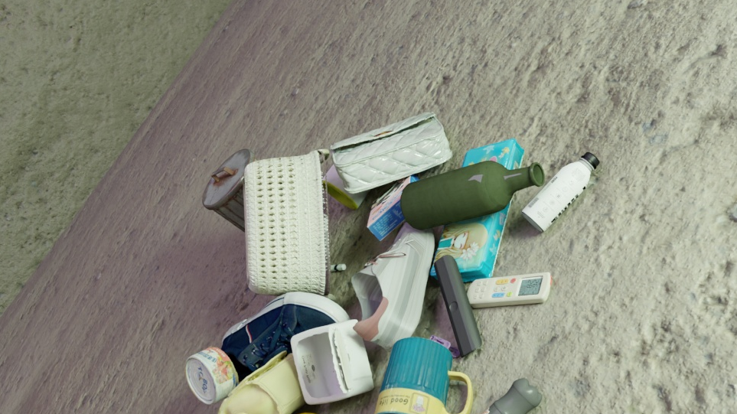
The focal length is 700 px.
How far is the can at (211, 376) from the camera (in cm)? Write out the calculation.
Edge pixels: (199, 351), (223, 399)
Real size parallel to the image plane ~ 8.5 cm
Size in the image = sqrt((223 - 199)**2 + (399 - 351)**2) = 54 px
Distance from the camera = focal length * real size / size in the image = 700 * 8.5 / 54 = 110.2 cm
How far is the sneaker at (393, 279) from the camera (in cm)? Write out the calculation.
Edge pixels: (405, 223), (380, 346)
Real size parallel to the image plane ~ 18.0 cm
Size in the image = sqrt((405 - 380)**2 + (346 - 223)**2) = 126 px
Distance from the camera = focal length * real size / size in the image = 700 * 18.0 / 126 = 100.0 cm
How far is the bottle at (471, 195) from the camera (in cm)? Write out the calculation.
Edge pixels: (401, 211), (543, 171)
Real size parallel to the image plane ~ 20.0 cm
Size in the image = sqrt((543 - 401)**2 + (211 - 171)**2) = 148 px
Distance from the camera = focal length * real size / size in the image = 700 * 20.0 / 148 = 94.6 cm
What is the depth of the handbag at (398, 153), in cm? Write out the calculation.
Edge pixels: (336, 171), (446, 134)
Real size parallel to the image plane ~ 19.2 cm
Size in the image = sqrt((446 - 336)**2 + (171 - 134)**2) = 116 px
Distance from the camera = focal length * real size / size in the image = 700 * 19.2 / 116 = 115.9 cm
